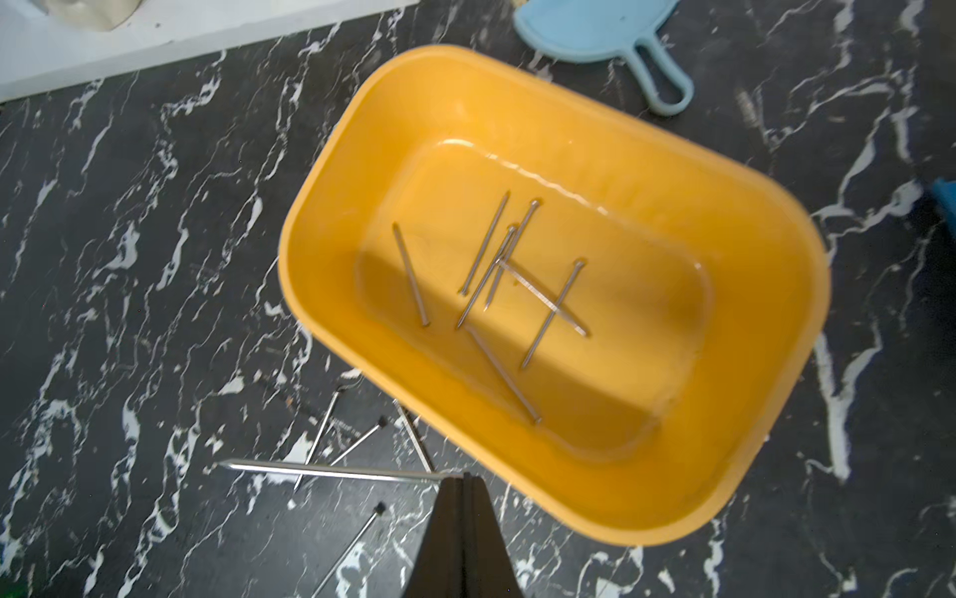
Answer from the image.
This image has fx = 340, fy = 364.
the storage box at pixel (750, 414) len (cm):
24.7
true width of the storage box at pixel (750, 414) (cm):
16.6
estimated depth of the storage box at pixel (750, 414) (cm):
13.9
